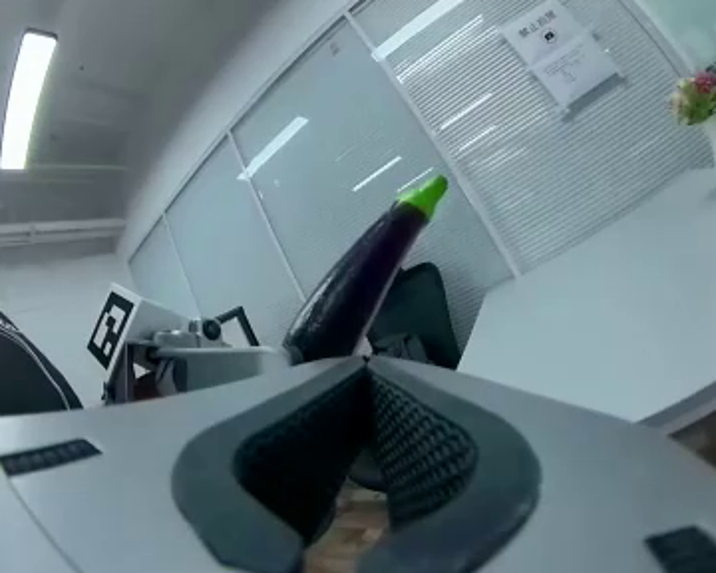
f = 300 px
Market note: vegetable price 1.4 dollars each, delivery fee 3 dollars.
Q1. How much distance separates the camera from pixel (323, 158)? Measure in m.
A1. 1.60 metres

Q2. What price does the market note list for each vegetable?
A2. 1.4 dollars

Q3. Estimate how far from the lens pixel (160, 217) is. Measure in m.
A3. 2.57 metres

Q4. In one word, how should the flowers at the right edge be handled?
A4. Gently

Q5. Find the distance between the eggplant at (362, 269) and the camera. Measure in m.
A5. 0.16 metres

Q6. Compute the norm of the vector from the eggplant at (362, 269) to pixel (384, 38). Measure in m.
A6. 1.68 metres

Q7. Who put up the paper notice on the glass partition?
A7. The photo can't tell me who put it up.

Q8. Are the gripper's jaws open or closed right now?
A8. Closed at the tips

